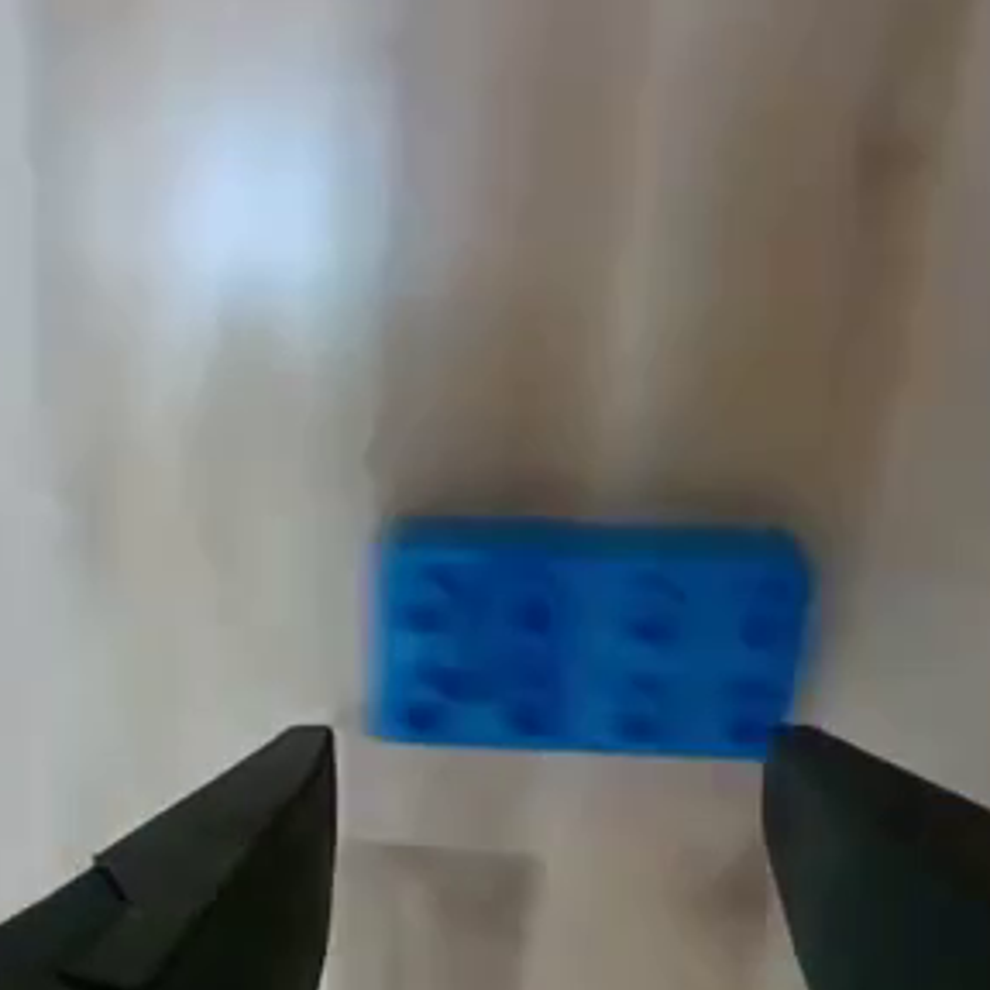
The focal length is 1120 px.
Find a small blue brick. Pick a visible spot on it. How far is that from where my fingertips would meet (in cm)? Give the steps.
Where the fingertips would meet: pixel (549, 789), depth ≈ 11.0 cm
Small blue brick: pixel (592, 641), depth ≈ 16.5 cm
Ahead = object depth - fingertip depth = 16.5 - 11.0 = 5.5 cm
Right of the fingertips ≈ 1.2 cm
Down from the fingertips ≈ -1.2 cm
Distance = sqrt(ahead^2 + right^2 + down^2) = sqrt(5.5^2 + 1.2^2 + (-1.2)^2) = 5.8 cm
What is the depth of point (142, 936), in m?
0.065
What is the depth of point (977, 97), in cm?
15.4
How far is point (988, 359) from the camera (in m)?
0.167
